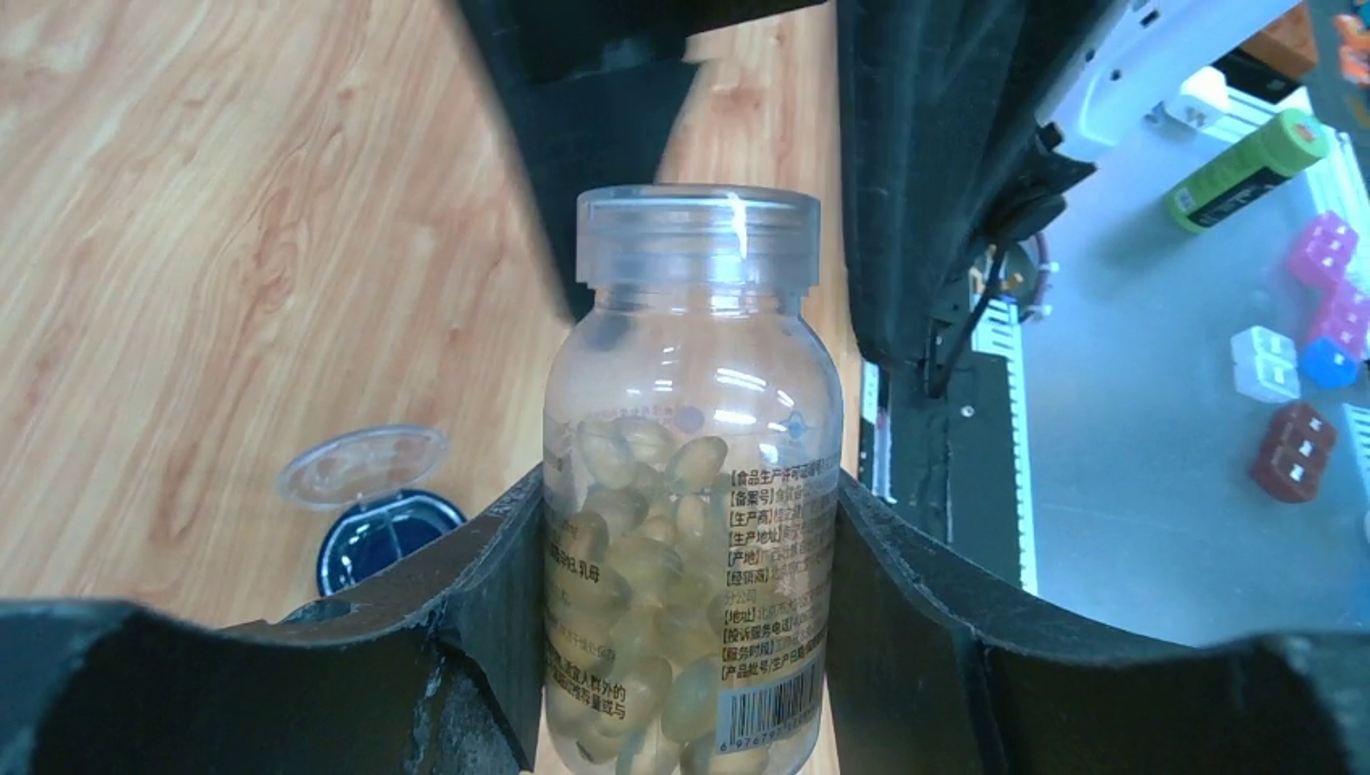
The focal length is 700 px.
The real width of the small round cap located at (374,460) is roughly 3.8 centimeters.
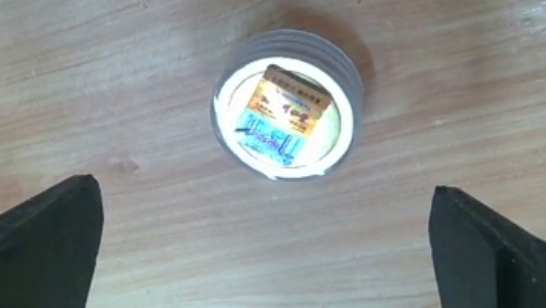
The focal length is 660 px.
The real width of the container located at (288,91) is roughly 3.7 centimeters.
